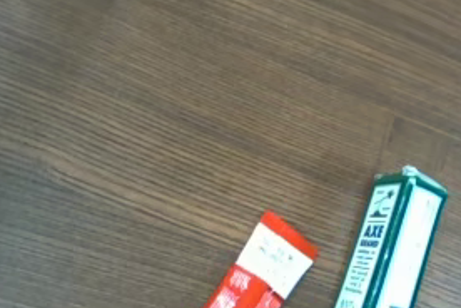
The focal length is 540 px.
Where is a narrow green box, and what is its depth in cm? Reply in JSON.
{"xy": [403, 215], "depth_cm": 26.3}
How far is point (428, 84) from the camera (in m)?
0.313
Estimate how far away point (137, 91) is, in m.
0.267
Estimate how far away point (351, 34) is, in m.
0.303
